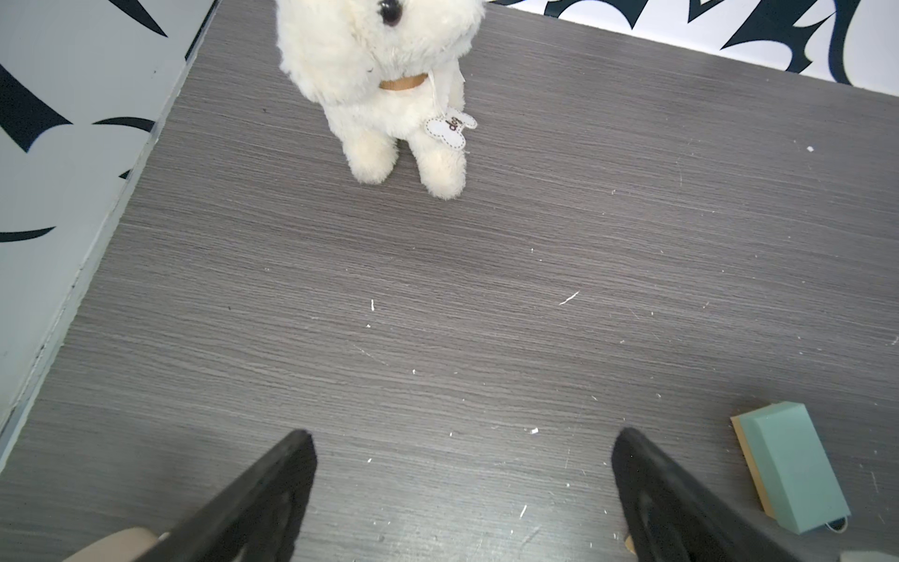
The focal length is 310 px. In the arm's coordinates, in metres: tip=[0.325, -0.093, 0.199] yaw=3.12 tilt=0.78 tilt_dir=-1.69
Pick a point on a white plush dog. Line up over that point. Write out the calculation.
White plush dog: at (370, 55)
Where the gripper would land: (438, 402)
Gap right in the image ~ -0.044 m
Gap up in the image ~ 0.173 m
Image right, in the arm's axes = (cos(yaw), sin(yaw)) = (cos(3.12), sin(3.12)) = (-1.000, 0.022)
Image up, in the arm's axes = (-sin(yaw), cos(yaw)) = (-0.022, -1.000)
Move = gap right * image right + gap up * image up = -0.044 * (-1.000, 0.022) + 0.173 * (-0.022, -1.000) = (0.040, -0.174) m
New position = tip + move = (0.325, -0.093) + (0.040, -0.174) = (0.365, -0.267) m
Length of the move = sqrt(0.040**2 + (-0.174)**2) = 0.179 m
Lined up before moving (within 0.02 m)? 0.179 >= 0.02, so no
